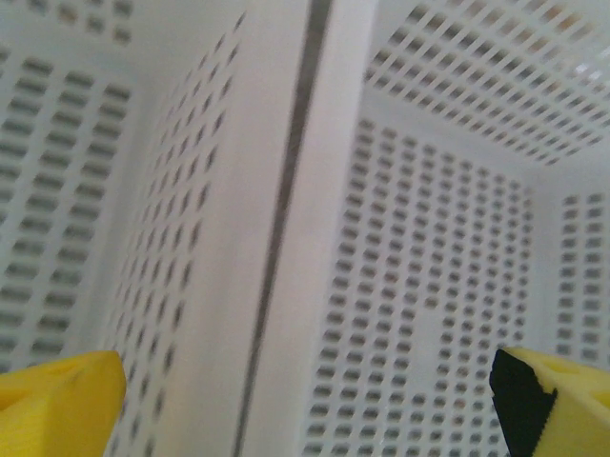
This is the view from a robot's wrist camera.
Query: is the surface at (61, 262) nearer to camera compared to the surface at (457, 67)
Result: yep
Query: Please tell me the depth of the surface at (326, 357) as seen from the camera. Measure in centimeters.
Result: 19.9
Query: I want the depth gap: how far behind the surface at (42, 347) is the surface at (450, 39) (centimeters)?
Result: 2.9
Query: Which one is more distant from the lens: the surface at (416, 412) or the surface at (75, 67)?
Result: surface at (416, 412)
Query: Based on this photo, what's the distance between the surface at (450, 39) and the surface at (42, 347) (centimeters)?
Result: 22.5
